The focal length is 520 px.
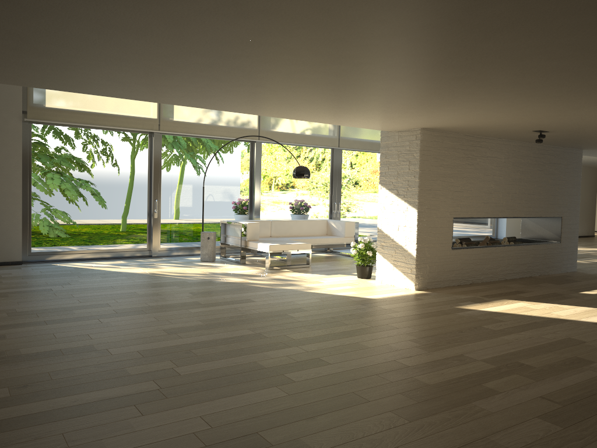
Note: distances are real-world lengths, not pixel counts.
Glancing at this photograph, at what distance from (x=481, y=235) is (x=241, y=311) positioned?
408 inches

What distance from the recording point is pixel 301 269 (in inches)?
306

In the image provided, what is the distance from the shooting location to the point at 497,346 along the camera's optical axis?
399 cm

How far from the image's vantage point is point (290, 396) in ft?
9.48

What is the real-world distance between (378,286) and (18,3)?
5.08 meters

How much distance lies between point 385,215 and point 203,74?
363 centimetres

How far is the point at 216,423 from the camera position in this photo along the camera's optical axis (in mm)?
2532

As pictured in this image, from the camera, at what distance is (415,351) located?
379 cm

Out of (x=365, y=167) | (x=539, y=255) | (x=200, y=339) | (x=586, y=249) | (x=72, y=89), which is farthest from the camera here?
(x=586, y=249)

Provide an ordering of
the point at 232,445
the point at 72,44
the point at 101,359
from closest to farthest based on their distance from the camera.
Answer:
the point at 232,445, the point at 72,44, the point at 101,359

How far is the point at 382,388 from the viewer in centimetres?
304

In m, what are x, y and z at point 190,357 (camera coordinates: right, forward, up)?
(-0.73, 3.52, -0.95)

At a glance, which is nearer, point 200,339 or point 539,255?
point 200,339

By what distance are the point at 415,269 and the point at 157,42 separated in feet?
14.1

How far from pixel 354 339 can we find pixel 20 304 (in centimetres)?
323

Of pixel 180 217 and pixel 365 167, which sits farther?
pixel 365 167

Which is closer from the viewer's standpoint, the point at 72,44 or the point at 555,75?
the point at 72,44

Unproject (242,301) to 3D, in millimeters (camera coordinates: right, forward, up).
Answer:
(-585, 5371, -872)

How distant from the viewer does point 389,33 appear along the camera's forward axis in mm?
2614

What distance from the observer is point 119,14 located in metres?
2.44

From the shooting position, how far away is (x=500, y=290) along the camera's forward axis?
21.1ft

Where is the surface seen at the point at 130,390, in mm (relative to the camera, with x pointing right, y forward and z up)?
(-944, 2912, -975)

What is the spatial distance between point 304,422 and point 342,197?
838 centimetres
